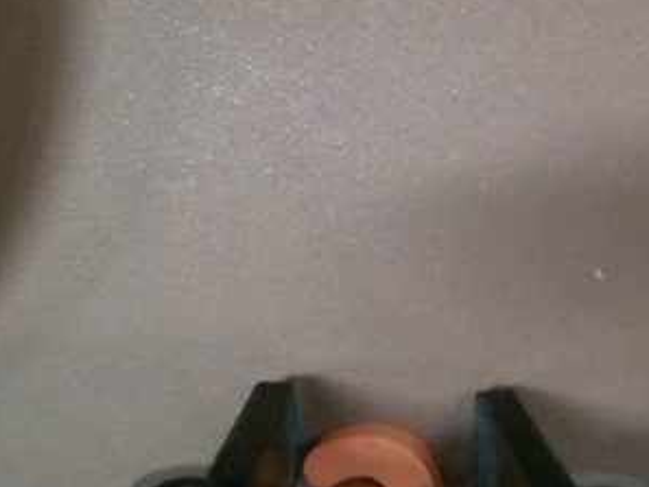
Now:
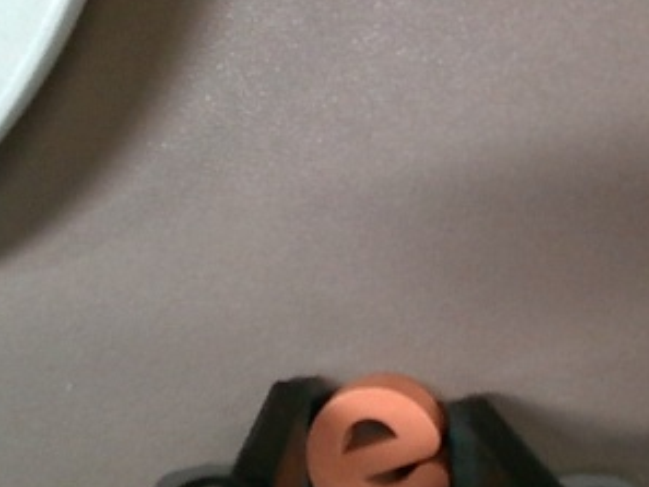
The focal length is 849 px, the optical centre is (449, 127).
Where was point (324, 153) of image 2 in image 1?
[143, 334]
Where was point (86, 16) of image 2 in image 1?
out of view
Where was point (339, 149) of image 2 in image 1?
[157, 330]
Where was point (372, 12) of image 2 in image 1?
[186, 201]
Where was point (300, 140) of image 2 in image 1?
[121, 321]
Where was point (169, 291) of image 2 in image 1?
[2, 462]
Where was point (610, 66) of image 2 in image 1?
[403, 258]
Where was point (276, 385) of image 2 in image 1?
on the gripper
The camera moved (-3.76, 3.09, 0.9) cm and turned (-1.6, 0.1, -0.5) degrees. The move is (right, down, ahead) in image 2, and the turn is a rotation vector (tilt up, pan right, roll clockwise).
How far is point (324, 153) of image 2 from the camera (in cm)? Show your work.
Same point in image 1: (143, 334)
Lens distortion: small
Corrected for the turn = (143, 334) rotated by (1.6, -0.1, 0.5) degrees = (142, 307)
Disparity in x = 142 - 324 = -182 px
Pixels from centre = 142 - 449 = -307 px
Depth = (focal length * move right - pixels from centre * move ahead) / disparity = (849 * (-3.76) - (-307) * 0.9) / (-182) = (-3192.24 - (-276.3)) / (-182) = -2915.94 / (-182) = 16.0 cm
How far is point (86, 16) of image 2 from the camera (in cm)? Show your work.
Same point in image 1: out of view, so can't triangulate
Depth by eye ~ 16.6 cm
